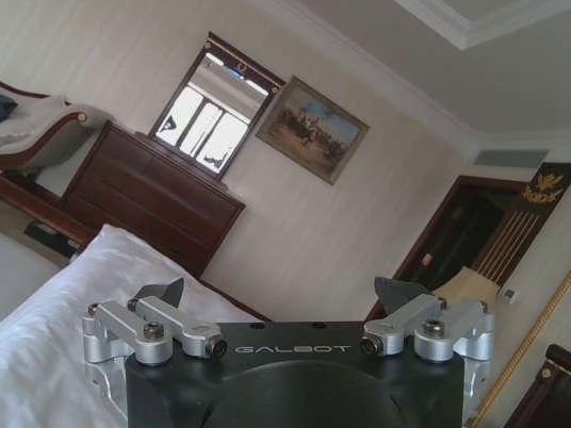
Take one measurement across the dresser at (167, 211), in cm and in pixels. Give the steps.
Physical size: about 113.0 cm
Edge pixels: (84, 162), (220, 243)
Size in the image = sqrt((220 - 84)^2 + (243 - 162)^2) = 158 px
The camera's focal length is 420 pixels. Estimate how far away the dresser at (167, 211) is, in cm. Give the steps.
Depth = focal length * physical size / size in the image = 420 * 113.0 / 158 = 300.4 cm
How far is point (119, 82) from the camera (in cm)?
336.4
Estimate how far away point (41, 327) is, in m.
0.837
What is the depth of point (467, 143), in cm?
377.6
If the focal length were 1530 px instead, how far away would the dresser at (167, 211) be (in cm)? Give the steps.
Depth = focal length * physical size / size in the image = 1530 * 113.0 / 158 = 1094.2 cm
